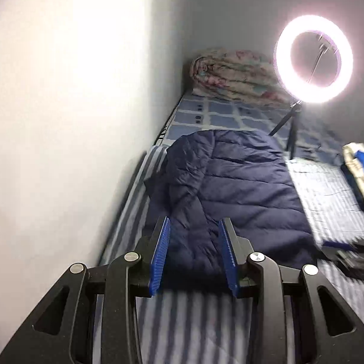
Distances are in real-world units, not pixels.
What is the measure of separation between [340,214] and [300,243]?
0.22 metres

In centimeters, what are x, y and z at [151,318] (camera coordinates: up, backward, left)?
(-20.2, -21.2, 5.0)

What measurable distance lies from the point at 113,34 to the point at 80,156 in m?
0.21

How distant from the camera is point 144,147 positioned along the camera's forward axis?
0.54 metres

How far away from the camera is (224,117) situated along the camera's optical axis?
0.75 m

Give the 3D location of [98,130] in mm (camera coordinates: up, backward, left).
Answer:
(85, -275, 142)

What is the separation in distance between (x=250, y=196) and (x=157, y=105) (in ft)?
1.45

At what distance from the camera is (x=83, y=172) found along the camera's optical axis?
25.1 centimetres

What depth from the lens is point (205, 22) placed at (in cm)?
80.8

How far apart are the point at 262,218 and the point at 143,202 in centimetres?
23.0

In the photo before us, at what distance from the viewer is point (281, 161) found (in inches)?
17.43

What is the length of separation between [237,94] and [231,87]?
63 millimetres

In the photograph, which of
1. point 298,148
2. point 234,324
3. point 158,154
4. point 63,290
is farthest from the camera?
point 298,148

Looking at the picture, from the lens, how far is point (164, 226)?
0.10 m

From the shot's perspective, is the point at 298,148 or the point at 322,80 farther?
the point at 298,148

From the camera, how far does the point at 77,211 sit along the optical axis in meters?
0.24

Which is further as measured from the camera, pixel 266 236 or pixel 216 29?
pixel 216 29

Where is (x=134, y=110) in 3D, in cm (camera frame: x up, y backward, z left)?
(17.3, -41.2, 11.9)

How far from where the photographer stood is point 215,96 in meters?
0.97

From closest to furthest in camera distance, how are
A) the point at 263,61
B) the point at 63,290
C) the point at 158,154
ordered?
the point at 63,290, the point at 158,154, the point at 263,61

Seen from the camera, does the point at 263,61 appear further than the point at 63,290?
Yes

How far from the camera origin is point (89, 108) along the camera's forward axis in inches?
9.22

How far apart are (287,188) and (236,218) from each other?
0.17m
